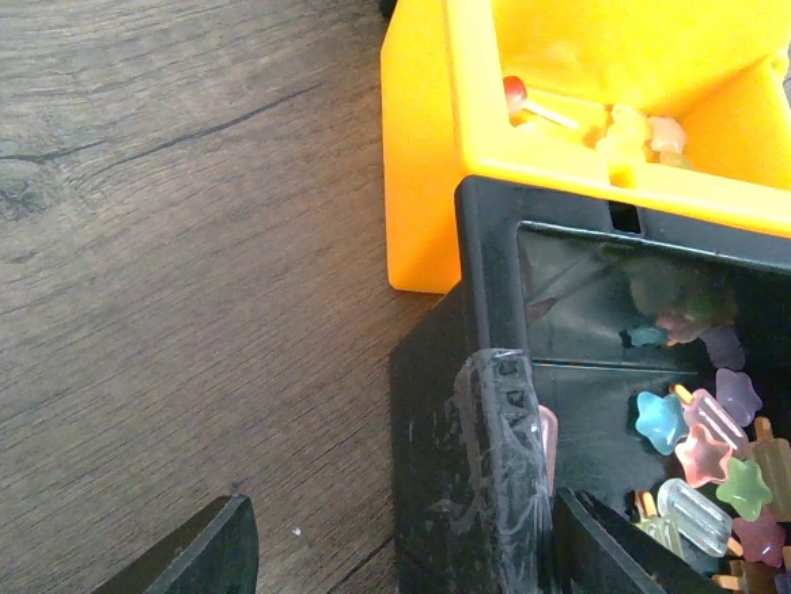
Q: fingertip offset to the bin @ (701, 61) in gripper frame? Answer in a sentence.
The arm brings its fingertips to the bin @ (701, 61) by translating the gripper 0.117m right, 0.080m up and 0.159m forward.

